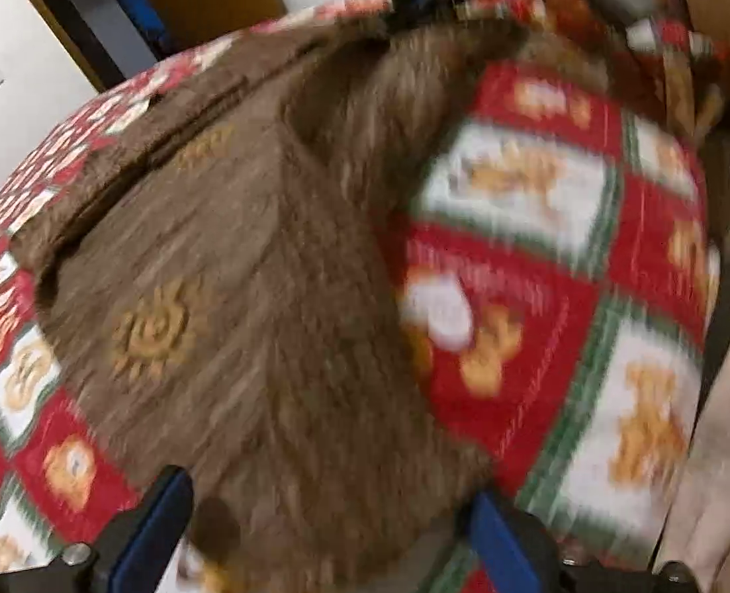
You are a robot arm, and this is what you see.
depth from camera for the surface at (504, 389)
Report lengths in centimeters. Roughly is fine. Roughly 12 cm
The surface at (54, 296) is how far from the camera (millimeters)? Roughly 216 mm
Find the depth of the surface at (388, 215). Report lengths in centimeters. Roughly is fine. Roughly 18 cm
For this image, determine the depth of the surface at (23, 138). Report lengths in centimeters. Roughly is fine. Roughly 147 cm
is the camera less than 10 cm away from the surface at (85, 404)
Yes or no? No
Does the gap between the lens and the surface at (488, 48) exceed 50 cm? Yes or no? No
